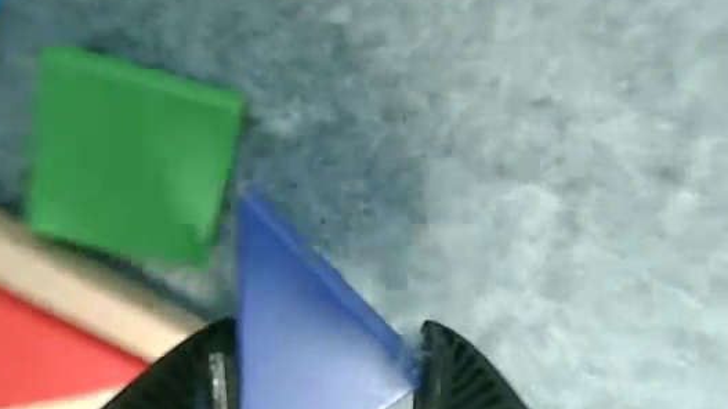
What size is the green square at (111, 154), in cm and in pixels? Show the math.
Real size: about 3.4 cm
Edge pixels: (35, 136), (225, 182)
Apparent size = sqrt((225 - 35)^2 + (182 - 136)^2) = 195 px
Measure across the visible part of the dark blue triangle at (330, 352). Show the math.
Real size: about 3.1 cm
Edge pixels: (238, 352), (409, 352)
Apparent size = 409 - 238 = 171 px
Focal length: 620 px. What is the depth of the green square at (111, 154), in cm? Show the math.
Depth = focal length * real size / apparent size = 620 * 3.4 / 195 = 10.8 cm
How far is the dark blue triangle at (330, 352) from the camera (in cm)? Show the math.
Depth = focal length * real size / apparent size = 620 * 3.1 / 171 = 11.2 cm
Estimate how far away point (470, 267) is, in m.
0.131
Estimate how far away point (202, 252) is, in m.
0.121
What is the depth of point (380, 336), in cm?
11.4
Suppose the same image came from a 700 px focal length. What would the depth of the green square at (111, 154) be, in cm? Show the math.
Depth = focal length * real size / apparent size = 700 * 3.4 / 195 = 12.2 cm
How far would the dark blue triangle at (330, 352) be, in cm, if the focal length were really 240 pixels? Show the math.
Depth = focal length * real size / apparent size = 240 * 3.1 / 171 = 4.4 cm
